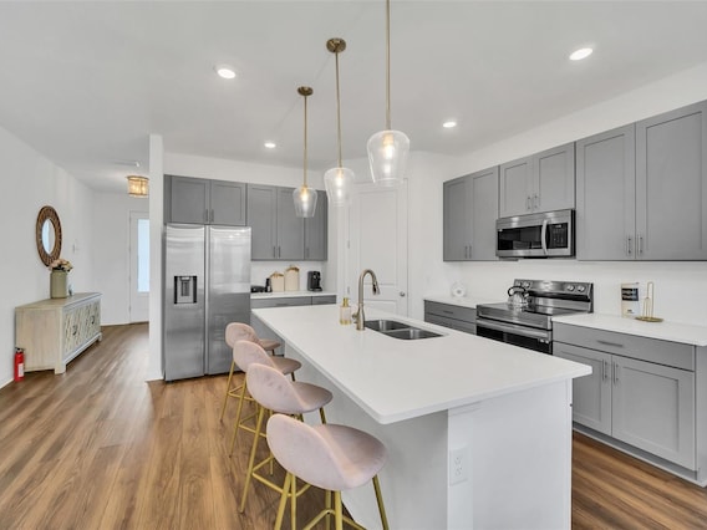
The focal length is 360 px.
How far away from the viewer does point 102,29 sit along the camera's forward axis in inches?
84.4

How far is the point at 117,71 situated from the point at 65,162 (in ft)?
11.2

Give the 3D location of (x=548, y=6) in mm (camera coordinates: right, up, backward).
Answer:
(1056, 1400, -1950)

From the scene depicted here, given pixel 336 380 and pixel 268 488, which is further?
pixel 268 488

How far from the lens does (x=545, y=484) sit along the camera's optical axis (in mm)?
1506

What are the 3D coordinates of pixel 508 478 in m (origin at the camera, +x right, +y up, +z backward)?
(0.60, -0.83, -1.40)

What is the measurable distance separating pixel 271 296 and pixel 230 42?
299 centimetres

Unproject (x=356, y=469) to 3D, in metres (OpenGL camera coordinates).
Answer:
(0.01, -0.71, -1.25)

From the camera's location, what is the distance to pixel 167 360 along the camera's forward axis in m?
4.01

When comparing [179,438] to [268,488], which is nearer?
[268,488]

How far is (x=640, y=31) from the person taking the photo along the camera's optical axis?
214 centimetres

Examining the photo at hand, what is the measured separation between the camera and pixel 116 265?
719 cm

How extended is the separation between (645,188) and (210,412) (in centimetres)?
391

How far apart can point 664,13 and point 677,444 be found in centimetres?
250

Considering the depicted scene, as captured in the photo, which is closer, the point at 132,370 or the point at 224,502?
the point at 224,502

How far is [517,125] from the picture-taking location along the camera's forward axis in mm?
3598

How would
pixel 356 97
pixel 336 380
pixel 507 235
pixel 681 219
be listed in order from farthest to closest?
pixel 507 235
pixel 356 97
pixel 681 219
pixel 336 380

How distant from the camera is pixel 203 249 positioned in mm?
4172

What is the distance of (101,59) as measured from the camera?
245 cm

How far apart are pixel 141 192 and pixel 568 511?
5.86 m

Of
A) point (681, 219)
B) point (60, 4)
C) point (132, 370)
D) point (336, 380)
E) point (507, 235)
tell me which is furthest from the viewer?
point (132, 370)

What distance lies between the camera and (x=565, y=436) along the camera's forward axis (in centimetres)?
155

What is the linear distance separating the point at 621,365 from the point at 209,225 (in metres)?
4.15
